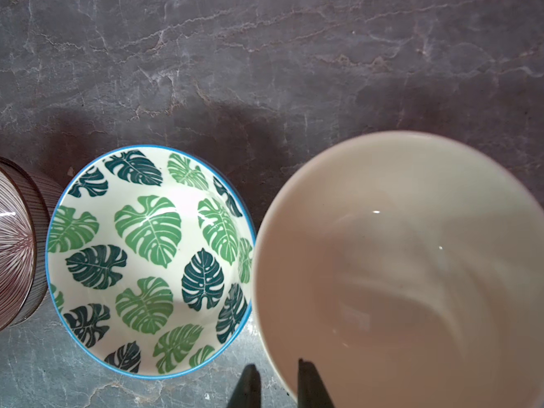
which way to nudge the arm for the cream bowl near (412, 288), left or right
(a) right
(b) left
(a) right
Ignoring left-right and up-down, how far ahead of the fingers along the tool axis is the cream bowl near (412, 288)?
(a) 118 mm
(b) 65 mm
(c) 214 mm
(b) 65 mm
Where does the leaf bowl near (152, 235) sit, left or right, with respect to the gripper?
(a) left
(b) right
(a) left
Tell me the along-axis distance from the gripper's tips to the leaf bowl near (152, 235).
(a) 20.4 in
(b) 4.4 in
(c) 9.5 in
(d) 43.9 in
(b) 4.4 in
